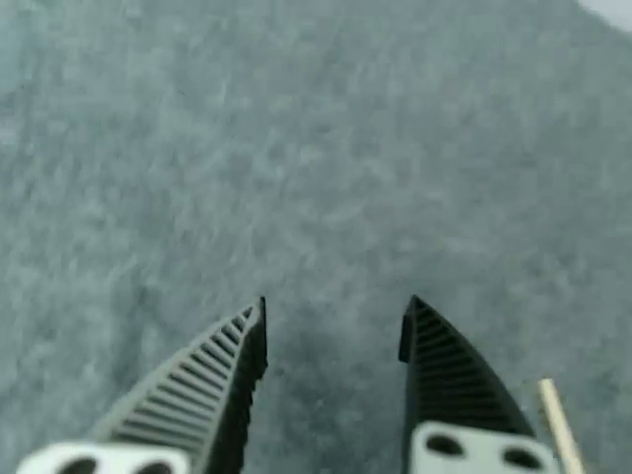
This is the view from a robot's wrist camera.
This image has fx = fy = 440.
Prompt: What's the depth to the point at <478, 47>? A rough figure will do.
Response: 24 cm

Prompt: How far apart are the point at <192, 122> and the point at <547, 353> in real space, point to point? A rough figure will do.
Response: 18 cm

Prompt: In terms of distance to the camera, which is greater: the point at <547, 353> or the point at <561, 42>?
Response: The point at <561, 42>

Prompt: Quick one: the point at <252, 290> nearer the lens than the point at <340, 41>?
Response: Yep

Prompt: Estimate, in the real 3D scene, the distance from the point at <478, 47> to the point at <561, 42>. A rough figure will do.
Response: 5 cm

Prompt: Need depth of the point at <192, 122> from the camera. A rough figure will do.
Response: 19 cm

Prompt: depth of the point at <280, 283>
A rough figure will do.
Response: 17 cm

